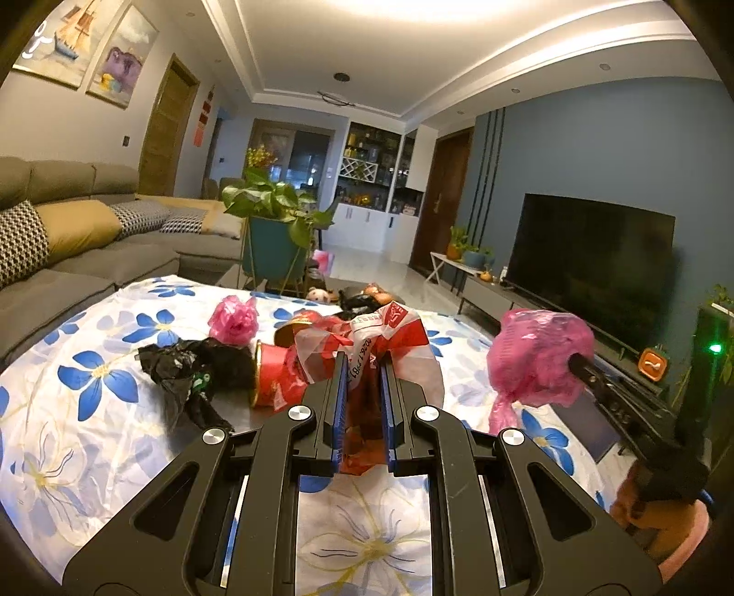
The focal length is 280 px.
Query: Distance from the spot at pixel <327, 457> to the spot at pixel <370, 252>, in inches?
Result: approximately 201.3 in
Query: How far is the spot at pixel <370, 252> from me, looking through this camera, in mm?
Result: approximately 5113 mm
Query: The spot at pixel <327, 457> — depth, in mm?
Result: approximately 64 mm
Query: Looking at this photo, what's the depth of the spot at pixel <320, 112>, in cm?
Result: approximately 424.8 cm
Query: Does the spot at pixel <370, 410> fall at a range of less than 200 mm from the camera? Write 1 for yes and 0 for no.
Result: 1
